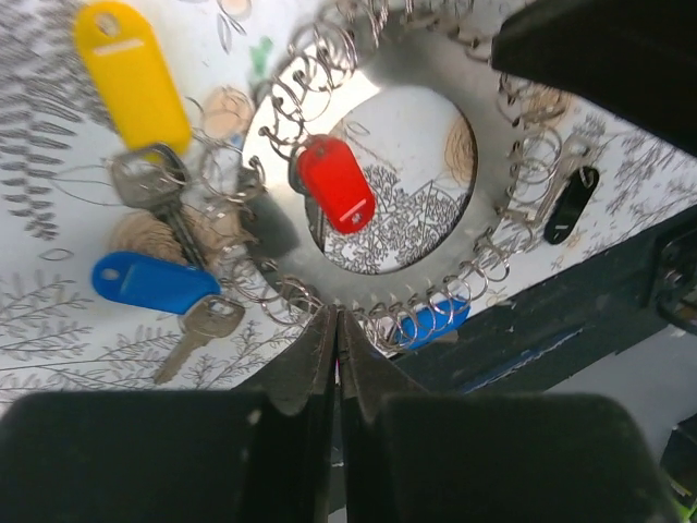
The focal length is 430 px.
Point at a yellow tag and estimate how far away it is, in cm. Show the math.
Location: (114, 38)
Endpoints: (101, 95), (165, 64)
Apparent size = √((165 − 101)² + (95 − 64)²) = 71 px
Actual size ≈ 2.1 cm
Distance from the camera = focal length × actual size / apparent size = 430 × 2.1 / 71 = 12.7 cm
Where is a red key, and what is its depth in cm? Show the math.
Location: (330, 171)
Endpoints: (315, 198), (359, 169)
Apparent size = √((359 − 315)² + (198 − 169)²) = 53 px
Actual size ≈ 2.2 cm
Distance from the camera = focal length × actual size / apparent size = 430 × 2.2 / 53 = 17.8 cm
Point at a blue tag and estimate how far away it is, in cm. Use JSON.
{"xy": [132, 278], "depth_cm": 16.1}
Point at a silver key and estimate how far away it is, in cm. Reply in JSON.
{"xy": [214, 318], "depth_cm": 18.7}
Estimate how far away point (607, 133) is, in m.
0.23
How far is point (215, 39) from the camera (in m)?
0.14
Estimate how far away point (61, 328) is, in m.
0.16
